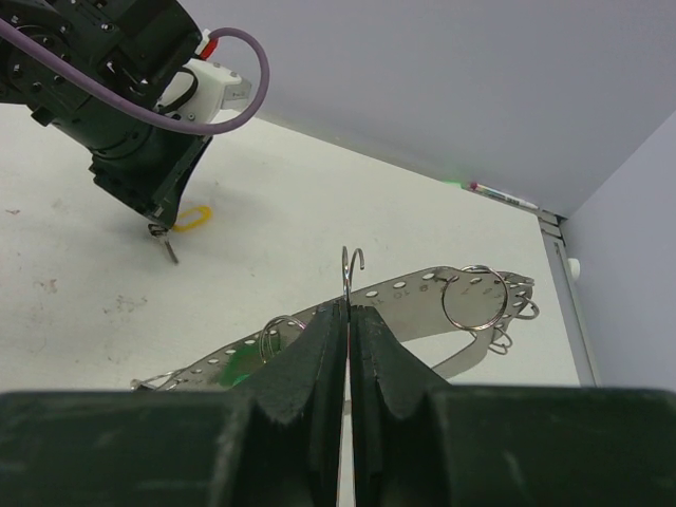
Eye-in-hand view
Query: Quick one: the point at 471,118 nearer the lens than the point at 183,248? (Y/N)
Result: N
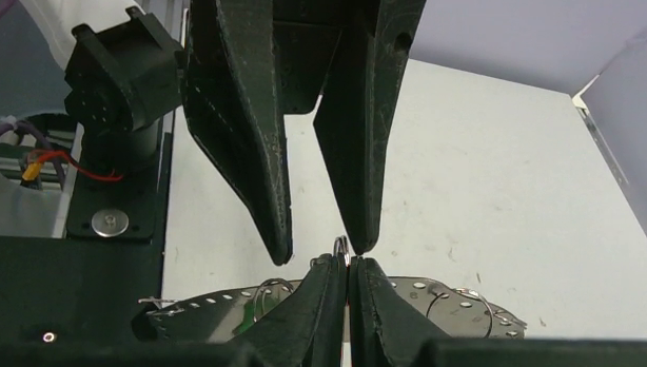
Query: Quick one: the point at 174,45 nearer the lens than the point at 157,190? (Y/N)
Result: Y
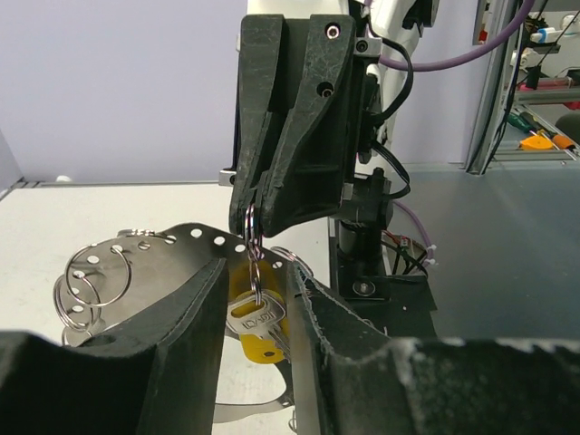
Query: Quick one: the point at 548,156 nearer the lens than the point at 381,245? (Y/N)
Result: N
